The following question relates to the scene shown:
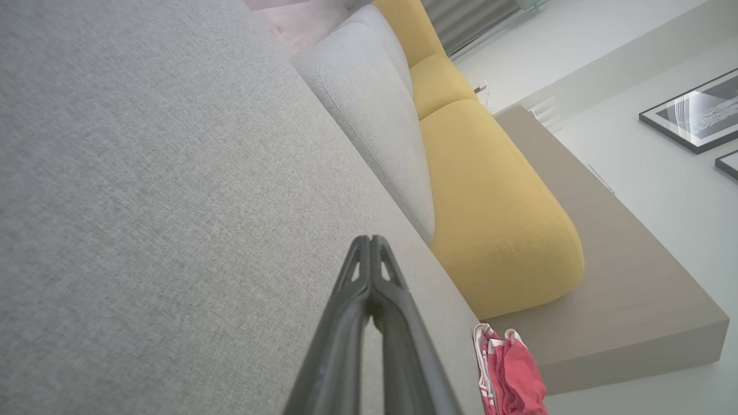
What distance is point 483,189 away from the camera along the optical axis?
919mm

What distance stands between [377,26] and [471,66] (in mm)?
1385

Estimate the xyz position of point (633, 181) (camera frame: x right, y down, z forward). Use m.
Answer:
(1.212, -0.118, 1.263)

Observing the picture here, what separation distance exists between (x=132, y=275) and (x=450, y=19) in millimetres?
3842

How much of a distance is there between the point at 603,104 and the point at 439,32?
2.136m

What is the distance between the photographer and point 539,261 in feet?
2.396

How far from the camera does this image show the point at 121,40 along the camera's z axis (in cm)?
17.4

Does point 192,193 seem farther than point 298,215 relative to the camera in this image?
No

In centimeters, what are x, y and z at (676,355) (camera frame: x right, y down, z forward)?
(84.2, 40.5, 71.0)

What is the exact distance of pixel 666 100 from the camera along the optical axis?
144.1 cm

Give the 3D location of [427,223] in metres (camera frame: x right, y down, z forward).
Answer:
(0.163, 0.046, 0.788)

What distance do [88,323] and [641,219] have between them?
62.96 inches

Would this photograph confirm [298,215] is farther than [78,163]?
Yes

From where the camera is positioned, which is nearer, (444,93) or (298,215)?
(298,215)

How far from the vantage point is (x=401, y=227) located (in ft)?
1.468

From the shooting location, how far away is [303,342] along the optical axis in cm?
19.2

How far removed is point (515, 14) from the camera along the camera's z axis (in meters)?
3.067

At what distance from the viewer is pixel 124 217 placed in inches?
5.32

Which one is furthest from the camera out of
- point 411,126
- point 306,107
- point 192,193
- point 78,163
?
point 411,126

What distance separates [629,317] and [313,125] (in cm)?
93.9

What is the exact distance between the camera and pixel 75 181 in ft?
0.408

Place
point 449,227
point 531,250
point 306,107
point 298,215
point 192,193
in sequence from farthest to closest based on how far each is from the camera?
point 449,227
point 531,250
point 306,107
point 298,215
point 192,193

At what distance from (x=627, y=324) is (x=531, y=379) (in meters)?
0.473
